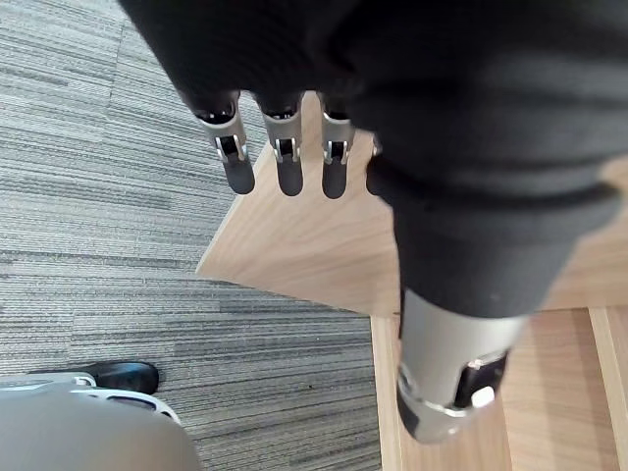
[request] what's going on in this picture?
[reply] a black and silver robot hand hangs over light wooden furniture that looks like an open drawer, with grey streaky carpet below and a rounded pale grey object in the bottom left corner.
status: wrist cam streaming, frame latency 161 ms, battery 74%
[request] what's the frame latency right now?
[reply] 161 ms
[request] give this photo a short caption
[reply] robot hand above an open wooden drawer
[request] camera to the grey striped carpet near (108, 245) distance pls
[mm]
[reply] 548 mm.
[request] What's the z-distance of point (242, 407) from the camera (mm)?
[reply] 580 mm.
[request] closer to camera: point (378, 216) or point (177, 390)?
[reply] Point (378, 216).
[request] What depth does the camera see point (379, 251) at (mm)?
[reply] 295 mm.
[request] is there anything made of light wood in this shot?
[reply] yes, there are light wood panels in view.
